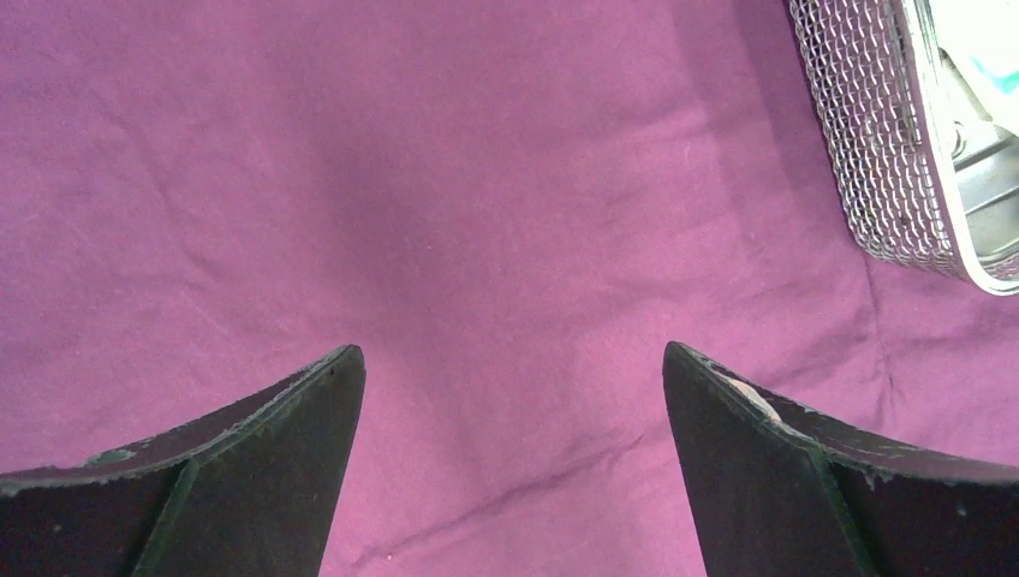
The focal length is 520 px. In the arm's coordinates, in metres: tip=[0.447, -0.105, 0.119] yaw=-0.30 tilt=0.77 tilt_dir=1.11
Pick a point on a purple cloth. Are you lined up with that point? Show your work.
Purple cloth: at (496, 189)
Spot straight below the gripper: (479, 303)
Error right in the image ≈ 0.008 m
Error up in the image ≈ 0.054 m
Image right, in the arm's axes = (cos(yaw), sin(yaw)) = (cos(-0.30), sin(-0.30)) = (0.955, -0.296)
Image up, in the arm's axes = (-sin(yaw), cos(yaw)) = (0.296, 0.955)
Move = error right · image right + error up · image up = 0.008 · (0.955, -0.296) + 0.054 · (0.296, 0.955) = (0.024, 0.049) m
Target = tip + move = (0.447, -0.105) + (0.024, 0.049) = (0.471, -0.056) m
Distance to move = √(0.024² + 0.049²) = 0.055 m
Lined up (within 0.02 m)? 0.055 ≥ 0.02, so no
